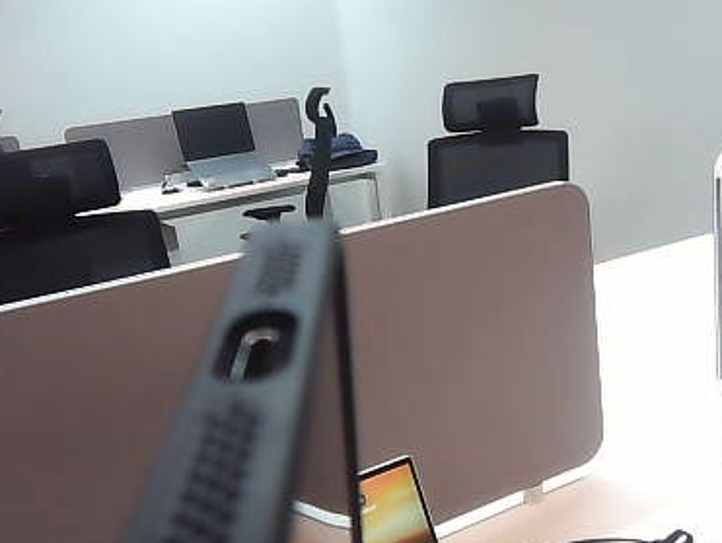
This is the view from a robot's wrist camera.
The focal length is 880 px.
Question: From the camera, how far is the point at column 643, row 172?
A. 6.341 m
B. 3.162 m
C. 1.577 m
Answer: B. 3.162 m

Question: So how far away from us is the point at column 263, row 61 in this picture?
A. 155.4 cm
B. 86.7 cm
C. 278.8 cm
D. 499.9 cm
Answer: D. 499.9 cm

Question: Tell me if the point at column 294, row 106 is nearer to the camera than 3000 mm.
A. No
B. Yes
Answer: A. No

